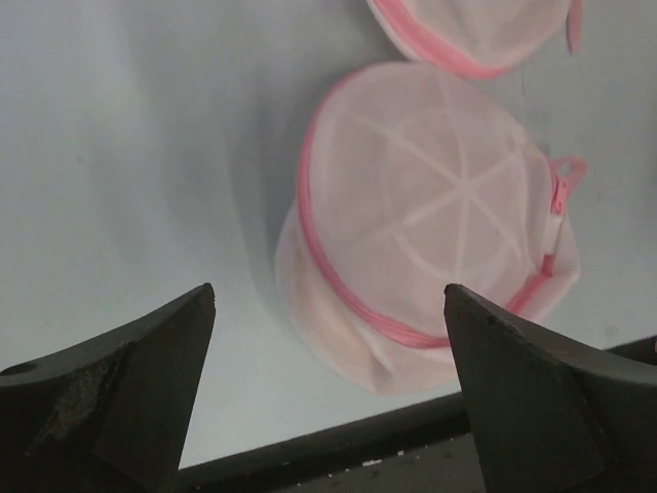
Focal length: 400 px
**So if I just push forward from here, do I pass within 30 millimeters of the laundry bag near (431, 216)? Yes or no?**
no

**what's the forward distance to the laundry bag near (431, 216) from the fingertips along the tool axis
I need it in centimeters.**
5.5 centimeters

